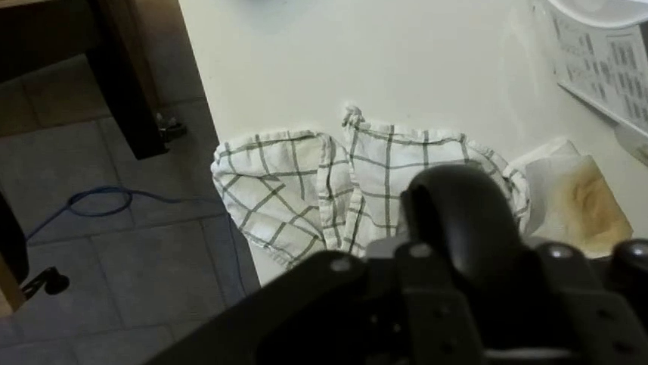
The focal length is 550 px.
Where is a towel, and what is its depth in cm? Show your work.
Pixel: (308, 190)
Edges: (224, 204), (500, 156)
Apparent size = √((500 - 224)² + (204 - 156)²) = 280 px
Actual size ≈ 30.3 cm
Distance from the camera = focal length × actual size / apparent size = 550 × 30.3 / 280 = 59.5 cm
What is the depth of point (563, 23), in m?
0.436
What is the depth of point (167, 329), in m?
1.631
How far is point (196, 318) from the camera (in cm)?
161.5
